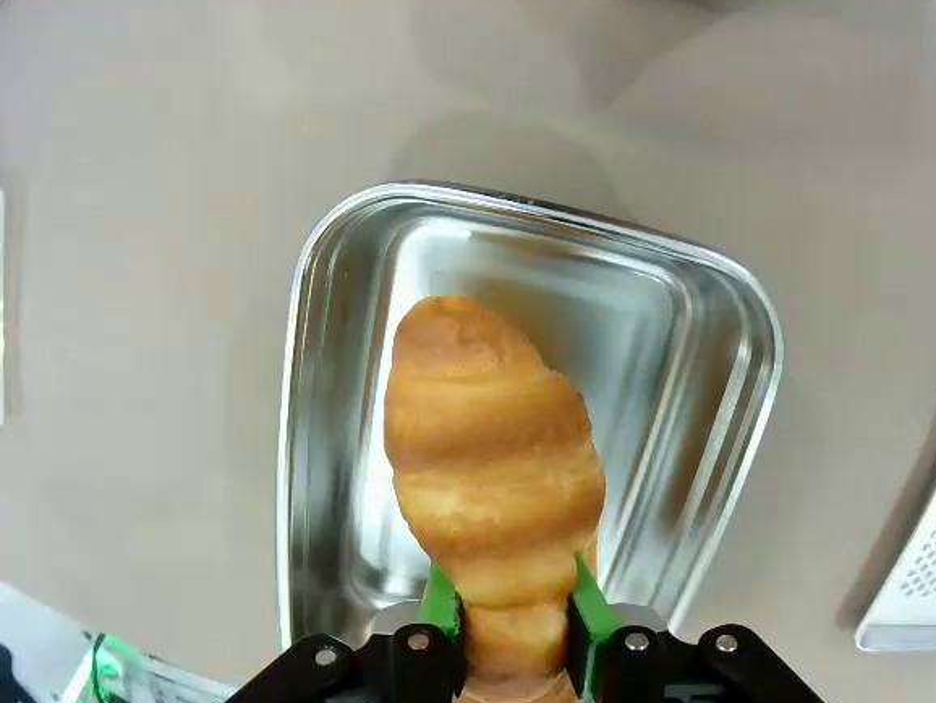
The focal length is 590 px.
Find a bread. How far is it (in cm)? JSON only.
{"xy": [497, 481], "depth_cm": 11.3}
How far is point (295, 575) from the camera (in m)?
0.176
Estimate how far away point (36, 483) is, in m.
0.229
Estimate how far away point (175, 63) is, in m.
0.162
